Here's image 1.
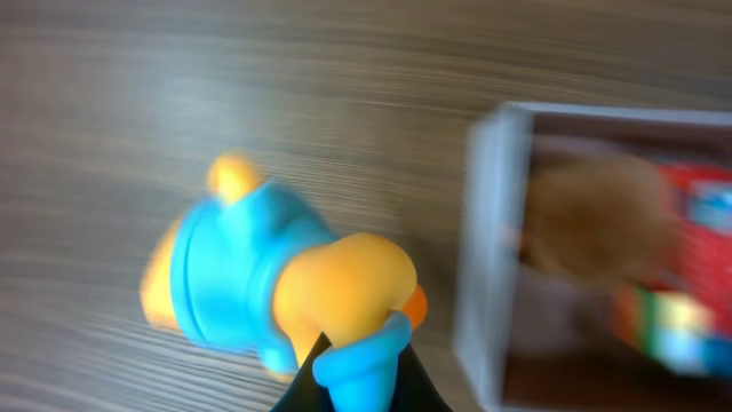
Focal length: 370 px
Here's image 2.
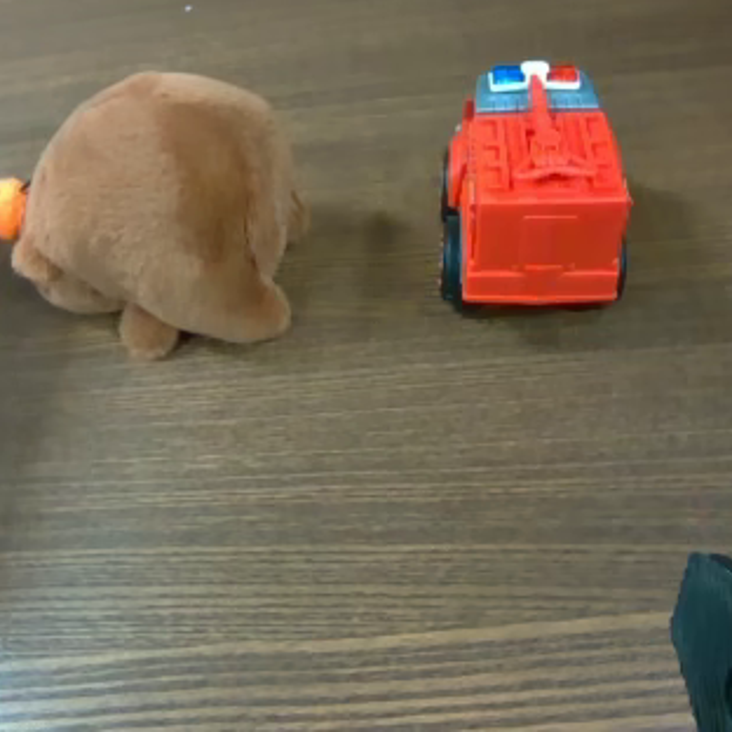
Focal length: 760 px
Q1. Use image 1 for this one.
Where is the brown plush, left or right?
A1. right

